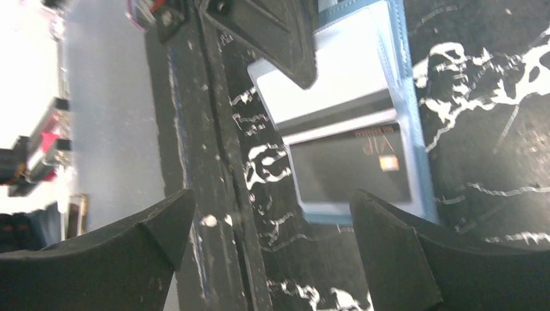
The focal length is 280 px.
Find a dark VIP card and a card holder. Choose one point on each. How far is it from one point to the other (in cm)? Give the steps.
Dark VIP card: at (361, 155), depth ~ 19.6 cm
Card holder: at (333, 116), depth ~ 18.9 cm
Gap in the image plane ~ 3.3 cm
Depth gap = 19.6 - 18.9 = 0.7 cm
Total distance = sqrt(gap in the image plane**2 + depth gap**2) = sqrt(3.3**2 + 0.7**2) = 3.4 cm
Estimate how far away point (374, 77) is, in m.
0.163
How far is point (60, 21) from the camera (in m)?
0.762
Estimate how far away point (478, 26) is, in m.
0.180
